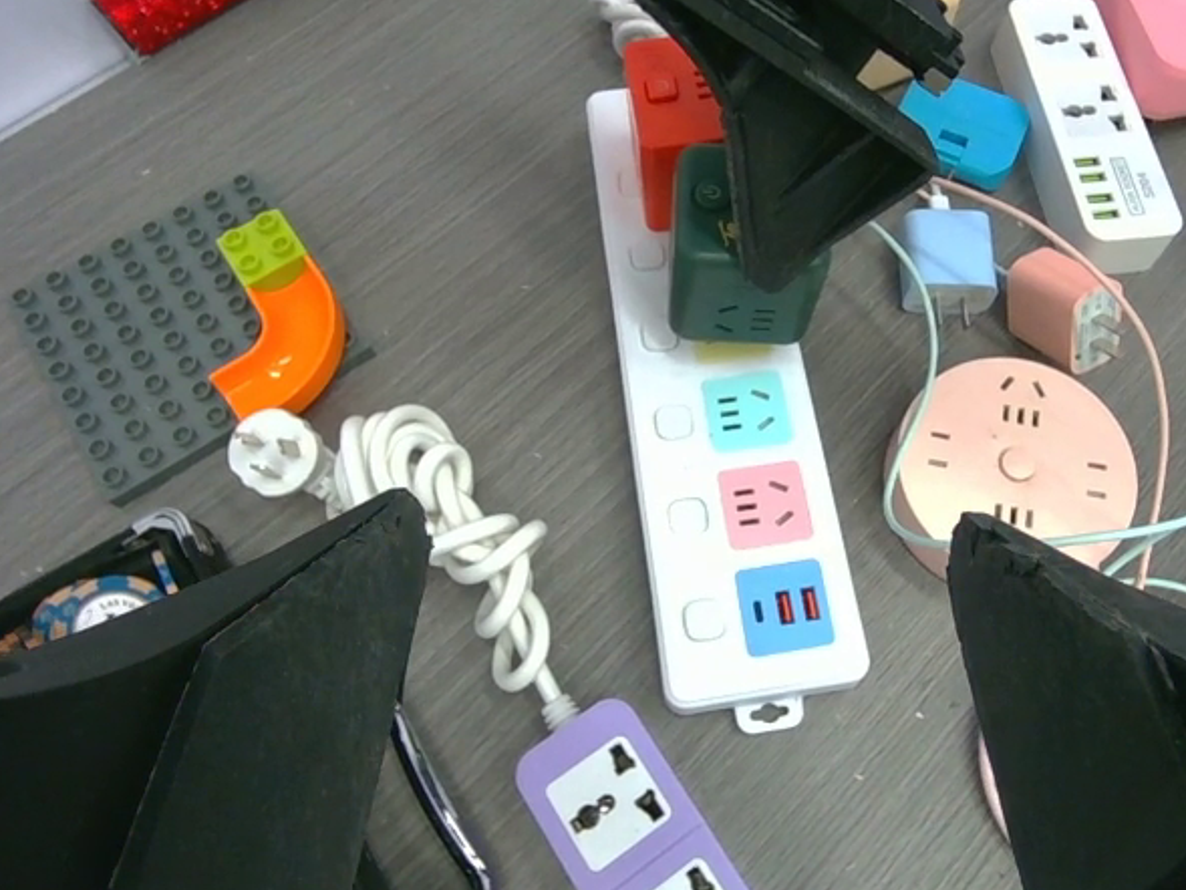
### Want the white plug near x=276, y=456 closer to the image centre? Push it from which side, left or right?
left

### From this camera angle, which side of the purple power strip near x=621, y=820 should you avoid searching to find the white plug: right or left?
right

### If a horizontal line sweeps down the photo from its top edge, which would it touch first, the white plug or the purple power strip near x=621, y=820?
the white plug

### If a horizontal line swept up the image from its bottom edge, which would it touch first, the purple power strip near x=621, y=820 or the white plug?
the purple power strip

